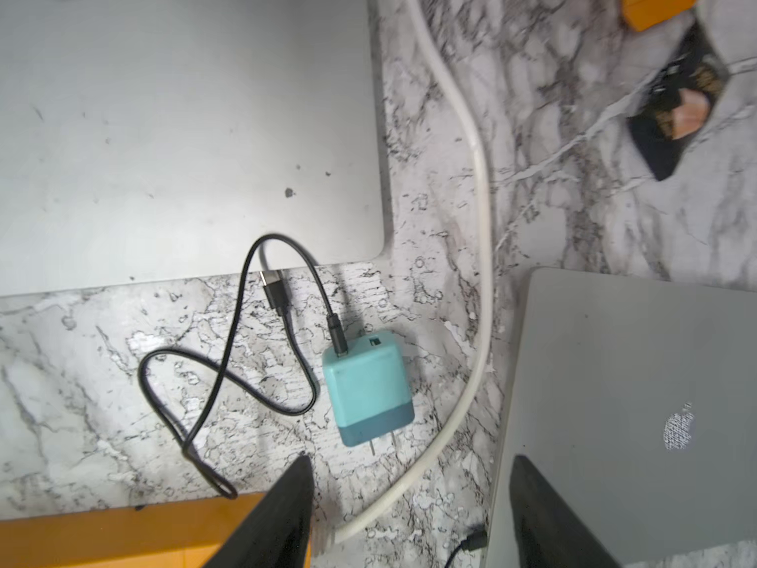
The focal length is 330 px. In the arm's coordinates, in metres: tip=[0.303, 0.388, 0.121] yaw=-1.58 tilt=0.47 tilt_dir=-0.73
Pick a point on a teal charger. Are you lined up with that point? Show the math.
Teal charger: at (371, 400)
Spot straight below the gripper: (367, 377)
Gap right in the image ≈ 0.002 m
Gap up in the image ≈ -0.012 m
Image right, in the arm's axes = (cos(yaw), sin(yaw)) = (cos(-1.58), sin(-1.58)) = (-0.009, -1.000)
Image up, in the arm's axes = (-sin(yaw), cos(yaw)) = (1.000, -0.009)
Move = gap right × image right + gap up × image up = 0.002 × (-0.009, -1.000) + (-0.012) × (1.000, -0.009) = (-0.012, -0.002) m
Target = tip + move = (0.303, 0.388) + (-0.012, -0.002) = (0.291, 0.386) m
Length of the move = √((-0.012)² + (-0.002)²) = 0.012 m
Lined up (within 0.02 m)? 0.012 < 0.02, so yes
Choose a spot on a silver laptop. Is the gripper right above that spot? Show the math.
Silver laptop: at (159, 131)
Spot straight below the gripper: (367, 377)
Gap right in the image ≈ -0.087 m
Gap up in the image ≈ 0.106 m
Image right, in the arm's axes = (cos(yaw), sin(yaw)) = (cos(-1.58), sin(-1.58)) = (-0.009, -1.000)
Image up, in the arm's axes = (-sin(yaw), cos(yaw)) = (1.000, -0.009)
Move = gap right × image right + gap up × image up = -0.087 × (-0.009, -1.000) + 0.106 × (1.000, -0.009) = (0.107, 0.086) m
Target = tip + move = (0.303, 0.388) + (0.107, 0.086) = (0.410, 0.474) m
Length of the move = √(0.107² + 0.086²) = 0.137 m
Lined up (within 0.02 m)? 0.137 ≥ 0.02, so no
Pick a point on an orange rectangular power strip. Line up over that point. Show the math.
Orange rectangular power strip: at (21, 557)
Spot straight below the gripper: (367, 377)
Gap right in the image ≈ -0.147 m
Gap up in the image ≈ -0.064 m
Image right, in the arm's axes = (cos(yaw), sin(yaw)) = (cos(-1.58), sin(-1.58)) = (-0.009, -1.000)
Image up, in the arm's axes = (-sin(yaw), cos(yaw)) = (1.000, -0.009)
Move = gap right × image right + gap up × image up = -0.147 × (-0.009, -1.000) + (-0.064) × (1.000, -0.009) = (-0.063, 0.148) m
Target = tip + move = (0.303, 0.388) + (-0.063, 0.148) = (0.240, 0.536) m
Length of the move = √((-0.063)² + 0.148²) = 0.161 m
Lined up already (within 0.02 m)? 0.161 ≥ 0.02, so no
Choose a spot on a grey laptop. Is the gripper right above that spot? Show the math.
Grey laptop: at (649, 414)
Spot straight below the gripper: (367, 377)
Gap right in the image ≈ 0.221 m
Gap up in the image ≈ -0.056 m
Image right, in the arm's axes = (cos(yaw), sin(yaw)) = (cos(-1.58), sin(-1.58)) = (-0.009, -1.000)
Image up, in the arm's axes = (-sin(yaw), cos(yaw)) = (1.000, -0.009)
Move = gap right × image right + gap up × image up = 0.221 × (-0.009, -1.000) + (-0.056) × (1.000, -0.009) = (-0.058, -0.220) m
Target = tip + move = (0.303, 0.388) + (-0.058, -0.220) = (0.245, 0.168) m
Length of the move = √((-0.058)² + (-0.220)²) = 0.228 m
Lined up (within 0.02 m)? 0.228 ≥ 0.02, so no
